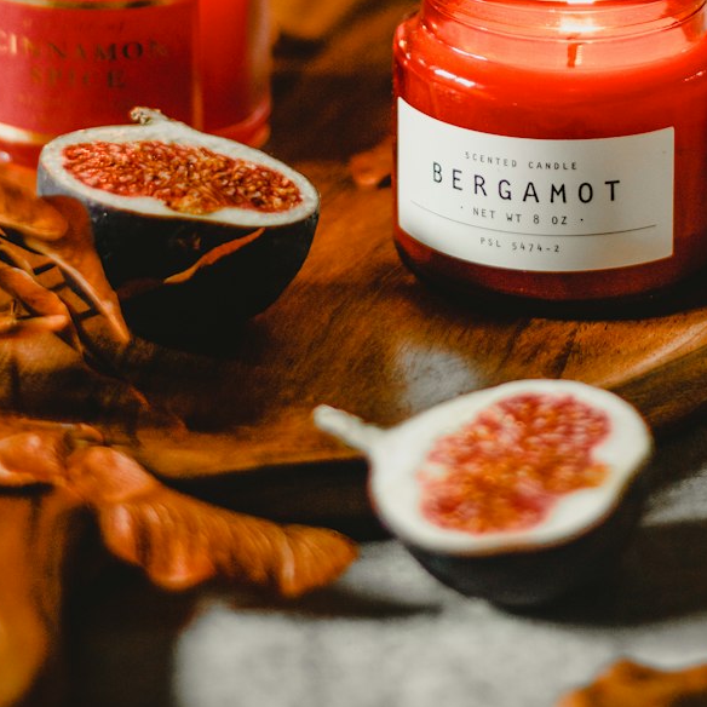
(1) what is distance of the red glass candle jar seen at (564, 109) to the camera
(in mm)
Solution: 611 millimetres
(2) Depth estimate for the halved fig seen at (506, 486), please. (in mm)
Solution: 546 millimetres
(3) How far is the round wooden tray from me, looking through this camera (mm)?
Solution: 665 millimetres
